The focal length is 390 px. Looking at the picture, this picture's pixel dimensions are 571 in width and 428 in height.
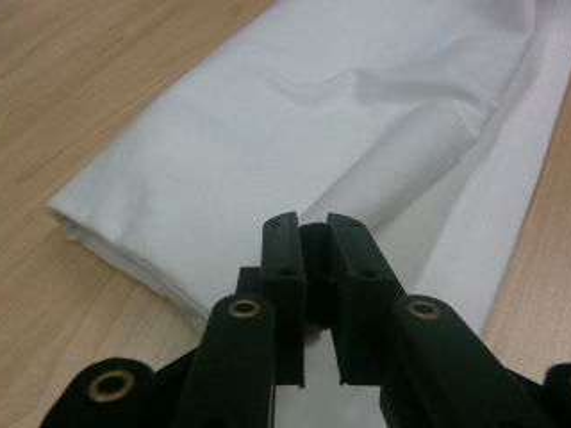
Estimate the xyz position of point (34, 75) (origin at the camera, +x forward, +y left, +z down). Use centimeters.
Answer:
(27.6, 18.4, -10.1)

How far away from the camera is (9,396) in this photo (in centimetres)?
14.1

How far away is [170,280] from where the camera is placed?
15.2 centimetres

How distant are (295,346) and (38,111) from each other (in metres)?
0.256

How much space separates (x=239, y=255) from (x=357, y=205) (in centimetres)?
5.2

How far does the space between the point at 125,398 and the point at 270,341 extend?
2.2 centimetres

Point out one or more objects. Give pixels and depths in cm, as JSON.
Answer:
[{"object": "pinched fabric", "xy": [395, 191], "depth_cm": 16.5}]

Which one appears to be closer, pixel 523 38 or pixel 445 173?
pixel 445 173

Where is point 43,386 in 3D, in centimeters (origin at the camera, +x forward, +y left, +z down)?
(14.2, 9.2, 6.5)

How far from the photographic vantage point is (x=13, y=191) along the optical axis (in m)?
0.206

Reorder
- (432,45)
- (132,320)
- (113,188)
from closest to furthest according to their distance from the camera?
(132,320), (113,188), (432,45)

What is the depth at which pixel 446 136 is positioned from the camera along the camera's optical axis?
0.594 ft

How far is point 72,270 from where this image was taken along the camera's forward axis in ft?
0.566

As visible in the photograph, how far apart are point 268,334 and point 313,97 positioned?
6.58 inches

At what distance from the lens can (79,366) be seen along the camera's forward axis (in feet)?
0.479

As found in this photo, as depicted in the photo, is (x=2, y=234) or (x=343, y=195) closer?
(x=343, y=195)

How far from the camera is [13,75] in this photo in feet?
0.915

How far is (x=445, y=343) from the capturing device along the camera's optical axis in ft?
0.202
